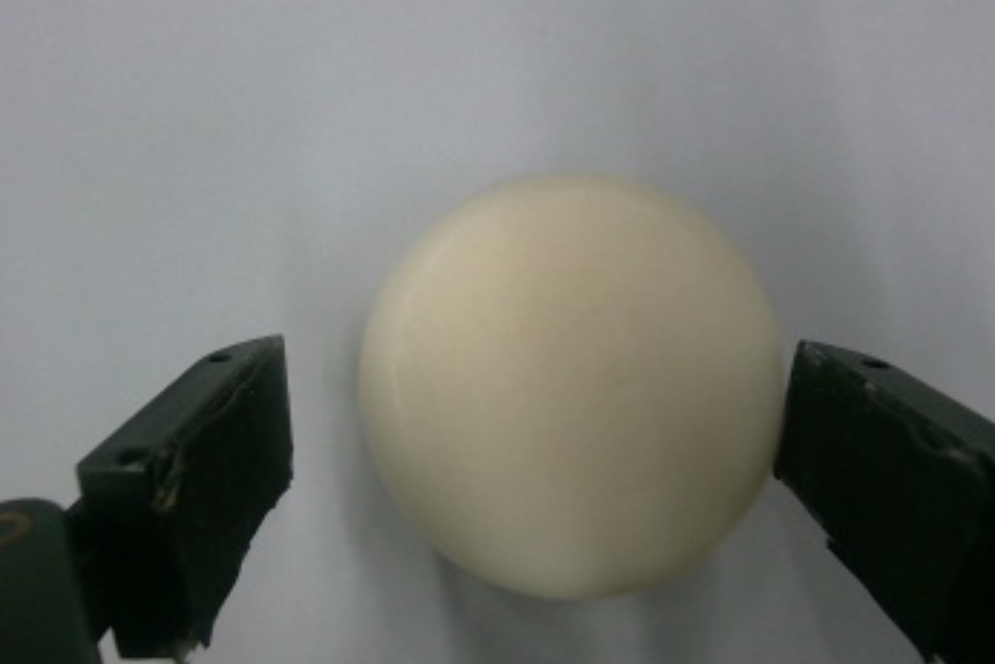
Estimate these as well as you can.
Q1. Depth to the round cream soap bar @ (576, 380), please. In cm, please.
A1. 8.9 cm from the camera.

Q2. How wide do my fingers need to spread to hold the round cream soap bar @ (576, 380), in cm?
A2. I'd put it at 6.1 cm.

